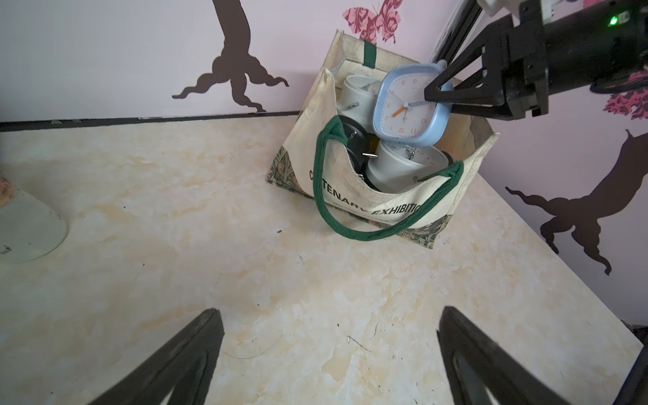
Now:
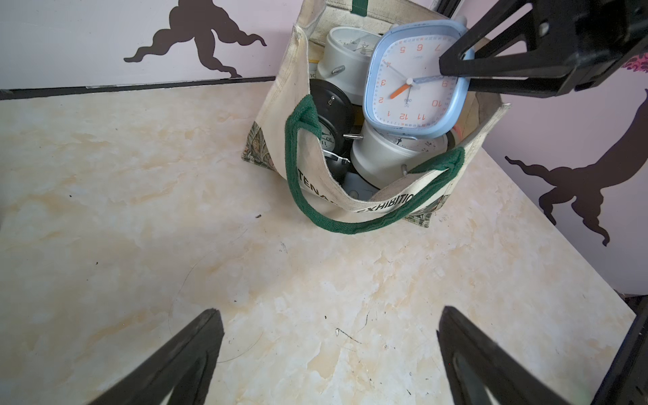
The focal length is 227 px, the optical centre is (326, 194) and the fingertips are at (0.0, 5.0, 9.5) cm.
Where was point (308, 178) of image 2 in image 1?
[331, 184]
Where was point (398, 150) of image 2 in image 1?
[409, 163]
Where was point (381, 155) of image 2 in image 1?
[394, 168]
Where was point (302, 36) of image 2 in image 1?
[330, 76]
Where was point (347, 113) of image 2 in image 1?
[363, 143]
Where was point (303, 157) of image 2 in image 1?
[329, 165]
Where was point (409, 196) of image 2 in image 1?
[417, 206]
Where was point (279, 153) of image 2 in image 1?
[306, 167]
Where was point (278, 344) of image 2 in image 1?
[295, 346]
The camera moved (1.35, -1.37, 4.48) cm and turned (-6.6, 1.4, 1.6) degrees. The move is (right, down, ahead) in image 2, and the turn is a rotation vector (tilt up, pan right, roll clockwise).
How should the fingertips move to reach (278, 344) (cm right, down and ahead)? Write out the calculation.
Same point in image 1: (295, 346)
Lens distortion: small
With the camera's turn undone = (295, 346) rotated by (6.6, -1.4, -1.6) degrees = (295, 312)
Shift in y = 312 - 344 = -32 px
Pixels from centre = 312 - 194 = 118 px
Depth = (focal length * move down - pixels from centre * move ahead) / shift = (227 * (-1.37) - 118 * 4.48) / (-32) = (-310.99 - 528.64) / (-32) = -839.63 / (-32) = 26.2 cm
Right of the camera ≈ -5.6 cm
Down from the camera ≈ 16.4 cm
Offset = (right, down, depth) - fingertips = (-5.6, 16.4, 26.2) - (0.0, 5.0, 9.5) = (-5.6, 11.4, 16.7) cm
Would closing now pinch that exact spot? no
